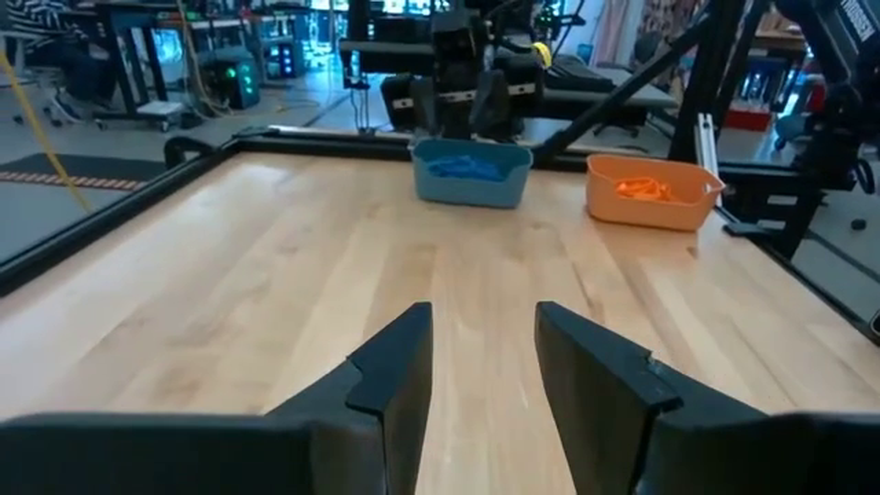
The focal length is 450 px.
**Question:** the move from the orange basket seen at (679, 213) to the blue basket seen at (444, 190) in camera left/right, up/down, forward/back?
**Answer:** 0.279 metres to the left, 0.033 metres up, 0.044 metres forward

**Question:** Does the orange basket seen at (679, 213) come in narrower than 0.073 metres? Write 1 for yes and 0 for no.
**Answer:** 0

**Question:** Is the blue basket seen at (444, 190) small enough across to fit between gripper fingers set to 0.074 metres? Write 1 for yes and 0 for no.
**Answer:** 0

